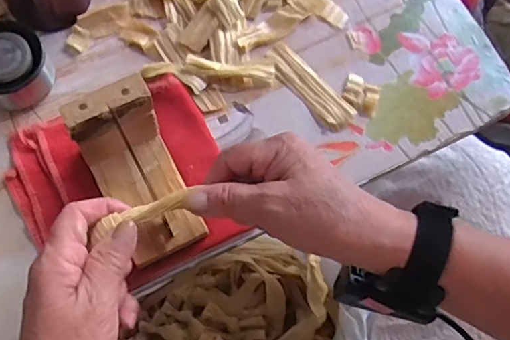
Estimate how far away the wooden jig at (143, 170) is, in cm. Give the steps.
Edges: (97, 89), (177, 250)
Real span ≈ 13.2 cm
Span in the image = √((177 - 97)² + (250 - 89)²) = 180 px
Focal length ≈ 510 px
Depth = focal length · real span / span in the image = 510 · 13.2 / 180 = 37.4 cm
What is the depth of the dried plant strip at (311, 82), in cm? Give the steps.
Edges: (269, 51), (348, 126)
Real span ≈ 9.5 cm
Span in the image = √((348 - 269)² + (126 - 51)²) = 109 px
Depth = focal length · real span / span in the image = 510 · 9.5 / 109 = 44.4 cm
